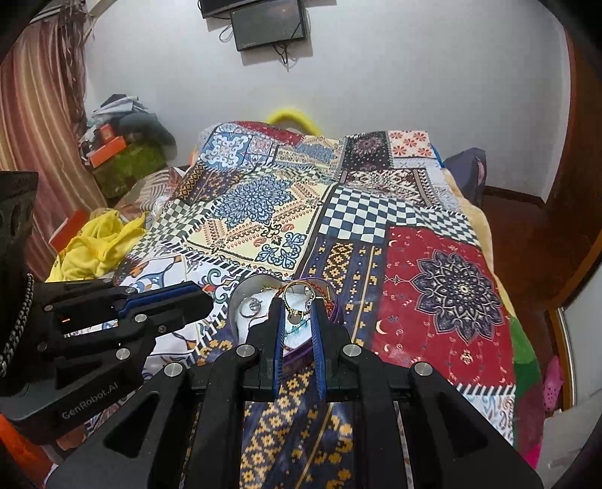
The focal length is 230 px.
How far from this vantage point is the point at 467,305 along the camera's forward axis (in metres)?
0.177

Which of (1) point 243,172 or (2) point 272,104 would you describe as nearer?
(1) point 243,172

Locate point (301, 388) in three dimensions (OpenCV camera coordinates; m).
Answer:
(0.006, 0.111, 0.161)

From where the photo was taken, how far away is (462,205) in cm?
37.3

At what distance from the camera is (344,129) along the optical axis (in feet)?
4.039

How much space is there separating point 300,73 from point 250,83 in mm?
308

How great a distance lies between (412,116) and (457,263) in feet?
4.098

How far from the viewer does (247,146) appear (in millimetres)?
578

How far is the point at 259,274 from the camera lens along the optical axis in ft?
0.744

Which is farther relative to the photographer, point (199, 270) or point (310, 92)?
point (310, 92)

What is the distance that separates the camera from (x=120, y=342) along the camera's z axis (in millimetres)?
79

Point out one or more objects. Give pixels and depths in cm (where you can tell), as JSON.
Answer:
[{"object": "tin", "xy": [237, 296], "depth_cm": 21.6}, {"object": "patchwork bedspread", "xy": [451, 285], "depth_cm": 19.8}, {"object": "screen", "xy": [267, 22]}, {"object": "thin gold ring", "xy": [295, 313]}]

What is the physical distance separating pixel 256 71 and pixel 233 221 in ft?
4.047

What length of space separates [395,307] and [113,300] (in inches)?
8.95

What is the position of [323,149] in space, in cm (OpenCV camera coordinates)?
(9.0, -30.2, 65.8)

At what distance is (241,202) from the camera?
35.2 cm

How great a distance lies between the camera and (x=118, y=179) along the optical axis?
48.19 inches
